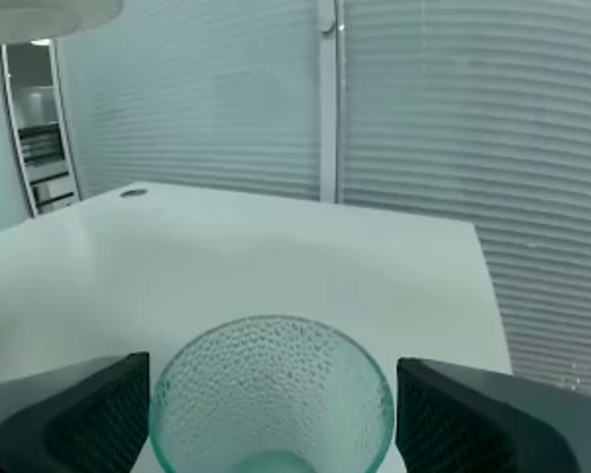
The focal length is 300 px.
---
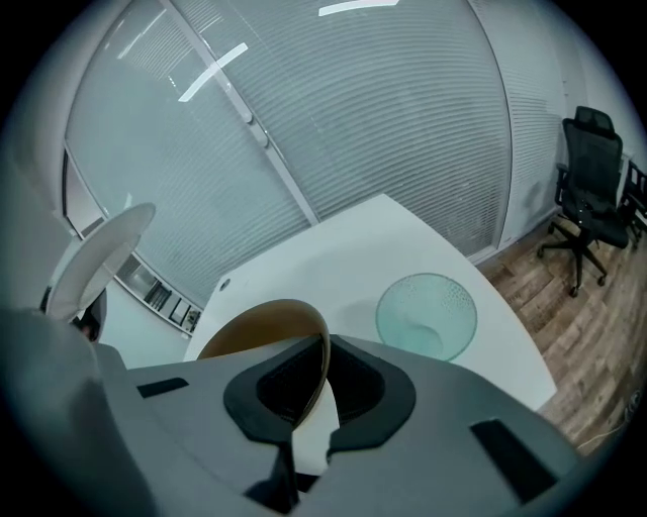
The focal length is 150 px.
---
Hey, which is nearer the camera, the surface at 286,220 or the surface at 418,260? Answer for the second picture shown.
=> the surface at 418,260
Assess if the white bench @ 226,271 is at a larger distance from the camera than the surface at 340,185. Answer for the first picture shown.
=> no
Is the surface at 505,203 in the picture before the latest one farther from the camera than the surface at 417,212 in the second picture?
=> no
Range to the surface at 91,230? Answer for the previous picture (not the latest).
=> 0.445 metres
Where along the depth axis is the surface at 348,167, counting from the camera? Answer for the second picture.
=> 0.485 metres
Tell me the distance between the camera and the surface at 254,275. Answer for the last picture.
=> 0.494 metres
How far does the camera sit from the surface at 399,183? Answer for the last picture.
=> 0.517 metres
